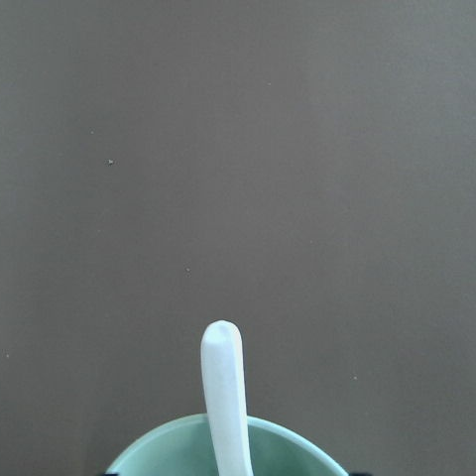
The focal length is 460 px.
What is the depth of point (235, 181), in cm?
28.2
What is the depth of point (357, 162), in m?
0.264
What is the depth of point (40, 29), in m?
0.366
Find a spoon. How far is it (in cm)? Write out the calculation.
Location: (221, 347)
Opposite edges: (206, 400), (244, 397)
Apparent size = √((244 - 206)² + (400 - 397)²) = 38 px
Physical size ≈ 1.7 cm
Depth = focal length · physical size / apparent size = 460 · 1.7 / 38 = 20.6 cm
